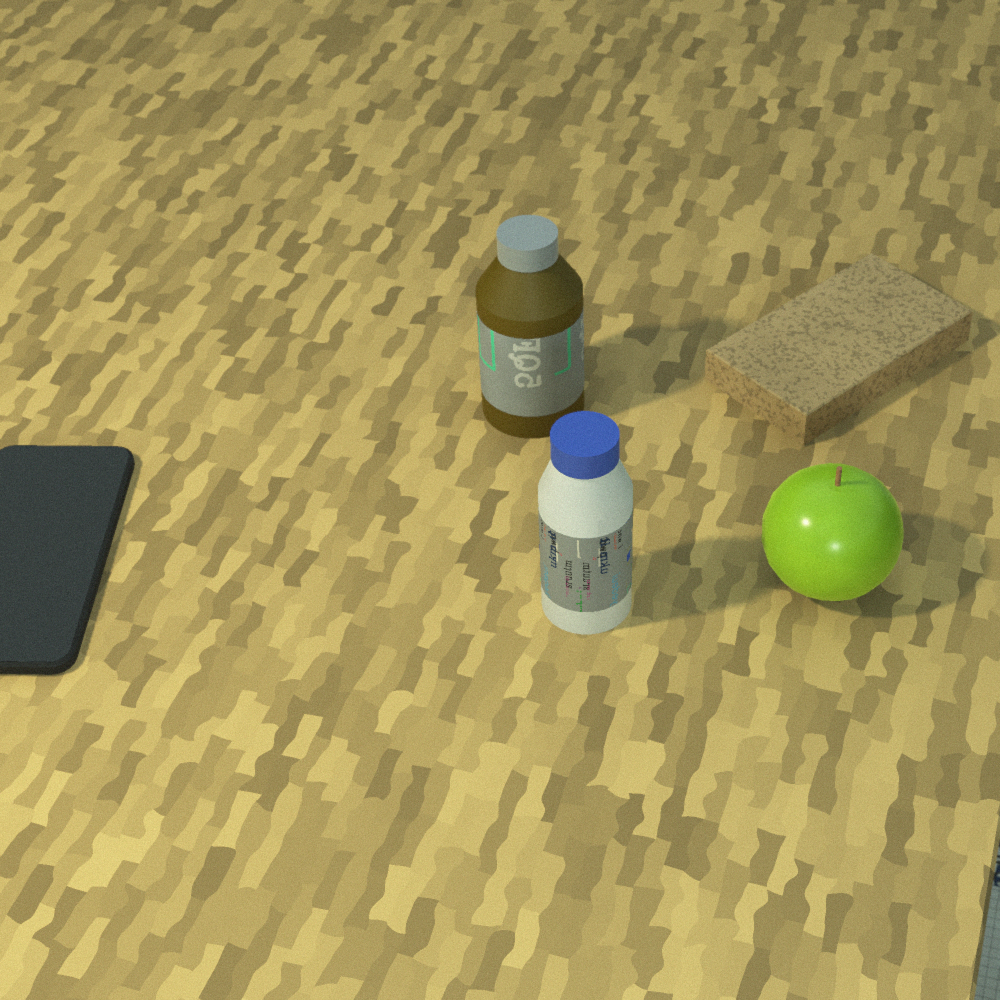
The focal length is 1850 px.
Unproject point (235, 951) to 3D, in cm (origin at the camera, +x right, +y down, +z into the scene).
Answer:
(-10.5, 18.0, 73.7)

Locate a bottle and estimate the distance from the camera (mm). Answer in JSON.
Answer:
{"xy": [585, 526], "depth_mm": 806}

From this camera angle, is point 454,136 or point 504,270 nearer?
point 504,270

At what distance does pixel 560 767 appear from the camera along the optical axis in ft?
2.62

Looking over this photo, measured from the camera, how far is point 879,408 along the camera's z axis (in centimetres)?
96.1

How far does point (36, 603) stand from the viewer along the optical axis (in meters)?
0.87

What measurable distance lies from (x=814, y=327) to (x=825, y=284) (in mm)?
39

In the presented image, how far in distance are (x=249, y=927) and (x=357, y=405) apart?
1.064ft

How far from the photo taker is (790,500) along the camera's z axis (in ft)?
2.75

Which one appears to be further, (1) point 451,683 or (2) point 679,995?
(1) point 451,683

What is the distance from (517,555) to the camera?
2.930 feet

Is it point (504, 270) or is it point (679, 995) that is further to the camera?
point (504, 270)

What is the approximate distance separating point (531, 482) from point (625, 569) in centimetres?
10.9

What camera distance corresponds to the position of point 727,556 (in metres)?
0.89

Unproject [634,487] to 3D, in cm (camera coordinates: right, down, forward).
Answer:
(6.7, -0.6, 92.5)

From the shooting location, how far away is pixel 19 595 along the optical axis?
87.5 centimetres

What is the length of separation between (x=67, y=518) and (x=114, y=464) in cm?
4.3

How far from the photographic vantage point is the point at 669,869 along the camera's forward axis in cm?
75.7
